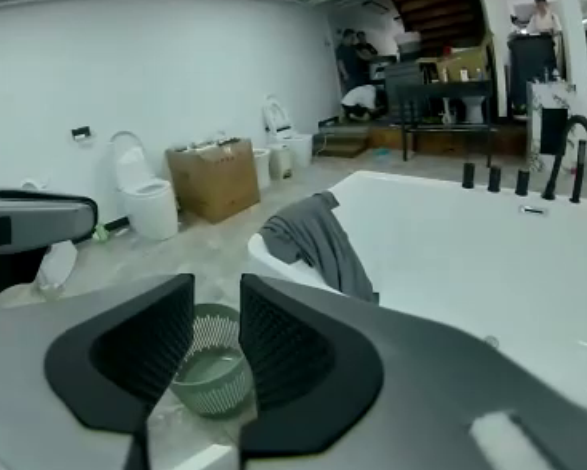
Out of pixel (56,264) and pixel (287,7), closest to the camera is pixel (56,264).
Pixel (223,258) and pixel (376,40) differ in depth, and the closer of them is pixel (223,258).
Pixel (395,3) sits 9.0 feet from the camera.
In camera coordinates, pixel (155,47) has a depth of 5.4 feet.
